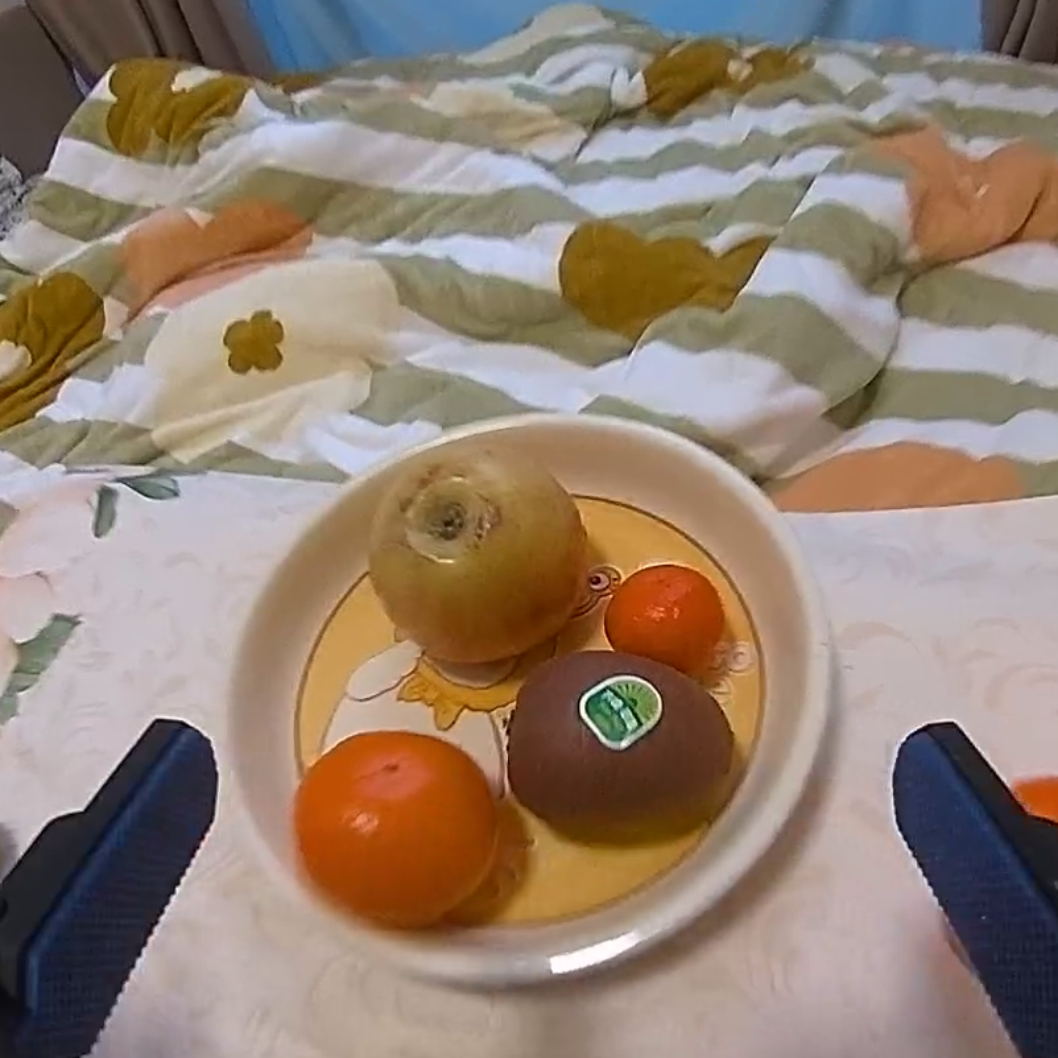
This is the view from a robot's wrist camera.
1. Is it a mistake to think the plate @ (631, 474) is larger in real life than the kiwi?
no
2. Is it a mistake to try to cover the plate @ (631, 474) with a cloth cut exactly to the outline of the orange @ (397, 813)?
yes
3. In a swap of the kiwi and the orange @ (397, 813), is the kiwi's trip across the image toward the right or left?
left
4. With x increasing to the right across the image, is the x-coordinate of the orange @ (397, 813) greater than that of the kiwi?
no
